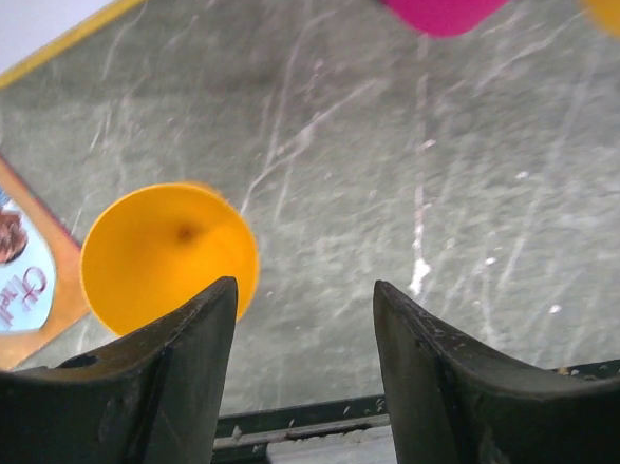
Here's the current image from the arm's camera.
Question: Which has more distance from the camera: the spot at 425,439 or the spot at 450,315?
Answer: Of the spot at 450,315 and the spot at 425,439, the more remote from the camera is the spot at 450,315.

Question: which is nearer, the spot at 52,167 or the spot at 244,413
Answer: Comparing the spot at 52,167 with the spot at 244,413, the nearer to the camera is the spot at 52,167.

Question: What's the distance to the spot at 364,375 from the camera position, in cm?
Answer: From the lens, the spot at 364,375 is about 41.8 centimetres away.

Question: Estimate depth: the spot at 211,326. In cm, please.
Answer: The distance between the lens and the spot at 211,326 is 11.5 centimetres.

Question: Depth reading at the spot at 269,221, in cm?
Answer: The camera is separated from the spot at 269,221 by 37.3 centimetres.

